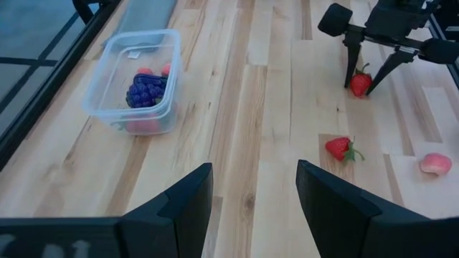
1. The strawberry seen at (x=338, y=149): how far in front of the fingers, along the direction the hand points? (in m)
The forward offset of the strawberry seen at (x=338, y=149) from the gripper's fingertips along the gripper's axis is 0.198 m.
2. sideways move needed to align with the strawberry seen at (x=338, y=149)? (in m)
Lining my fingers up with the strawberry seen at (x=338, y=149) takes a sideways move of 0.137 m right.
